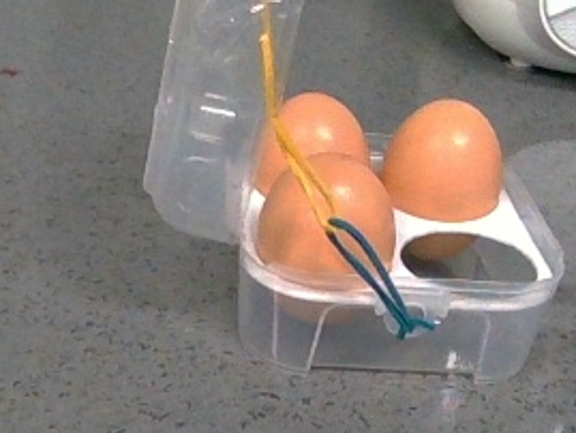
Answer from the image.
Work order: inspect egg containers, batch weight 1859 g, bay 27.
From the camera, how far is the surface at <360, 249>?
25.3 cm.

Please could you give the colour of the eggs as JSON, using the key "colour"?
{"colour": "brown"}

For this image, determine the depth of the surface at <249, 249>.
26.0 cm.

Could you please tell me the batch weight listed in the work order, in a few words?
1859 g

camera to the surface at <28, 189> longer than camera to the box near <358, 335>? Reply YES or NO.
YES.

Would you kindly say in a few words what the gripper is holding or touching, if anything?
Nothing that can be seen

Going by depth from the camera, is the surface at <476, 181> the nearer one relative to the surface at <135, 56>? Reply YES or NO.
YES.

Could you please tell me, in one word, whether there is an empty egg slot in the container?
Yes

